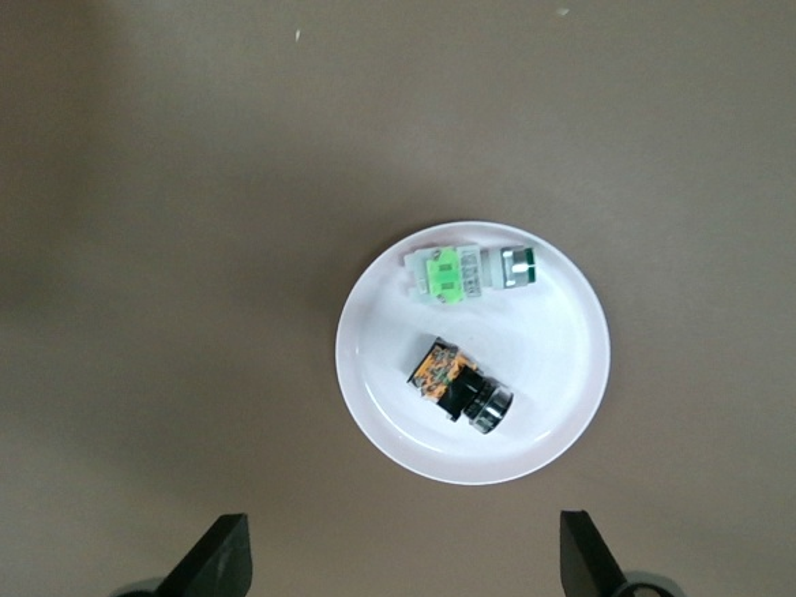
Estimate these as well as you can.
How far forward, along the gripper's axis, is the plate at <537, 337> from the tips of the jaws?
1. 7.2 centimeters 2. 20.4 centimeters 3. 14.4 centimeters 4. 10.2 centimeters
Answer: 2.
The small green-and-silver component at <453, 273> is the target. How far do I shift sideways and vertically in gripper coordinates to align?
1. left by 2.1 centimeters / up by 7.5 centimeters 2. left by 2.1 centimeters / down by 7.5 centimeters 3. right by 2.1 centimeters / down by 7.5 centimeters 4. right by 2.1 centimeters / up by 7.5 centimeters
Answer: 4.
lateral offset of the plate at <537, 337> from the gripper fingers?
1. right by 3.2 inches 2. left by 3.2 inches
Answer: 1.
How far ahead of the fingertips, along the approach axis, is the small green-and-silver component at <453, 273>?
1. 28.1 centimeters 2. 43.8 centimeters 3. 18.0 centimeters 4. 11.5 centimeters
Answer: 3.
